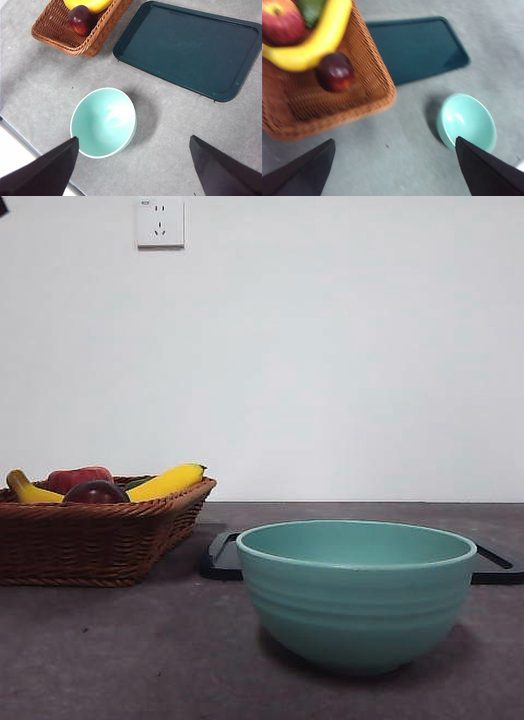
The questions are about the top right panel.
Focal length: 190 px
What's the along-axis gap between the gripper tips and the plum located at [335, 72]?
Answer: approx. 178 mm
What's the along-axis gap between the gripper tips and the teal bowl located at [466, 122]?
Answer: approx. 270 mm
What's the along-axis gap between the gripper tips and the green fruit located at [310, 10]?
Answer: approx. 253 mm
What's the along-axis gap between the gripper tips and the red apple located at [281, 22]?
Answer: approx. 195 mm
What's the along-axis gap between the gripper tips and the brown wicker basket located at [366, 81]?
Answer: approx. 233 mm
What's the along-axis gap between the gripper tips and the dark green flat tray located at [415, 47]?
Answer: approx. 364 mm
